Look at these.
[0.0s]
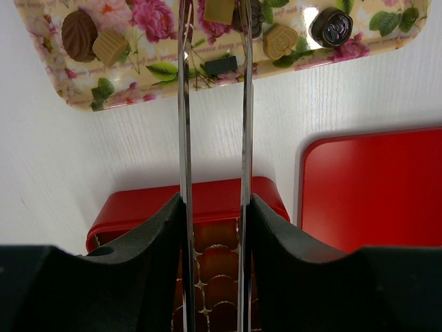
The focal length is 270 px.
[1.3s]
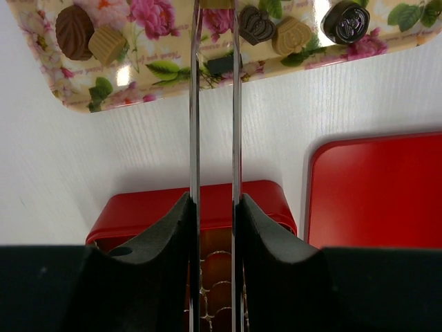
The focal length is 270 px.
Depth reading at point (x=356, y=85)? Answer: ~0.223 metres
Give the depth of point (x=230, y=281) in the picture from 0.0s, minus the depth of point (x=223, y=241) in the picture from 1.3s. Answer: 0.038 metres
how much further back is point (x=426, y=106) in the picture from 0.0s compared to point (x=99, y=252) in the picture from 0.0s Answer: ~0.182 metres
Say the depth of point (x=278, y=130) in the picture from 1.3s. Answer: ~0.241 metres
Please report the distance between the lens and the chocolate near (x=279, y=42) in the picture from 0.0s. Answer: ~0.205 metres
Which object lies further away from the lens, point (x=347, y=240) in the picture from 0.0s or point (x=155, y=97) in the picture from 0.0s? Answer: Point (x=347, y=240) in the picture from 0.0s
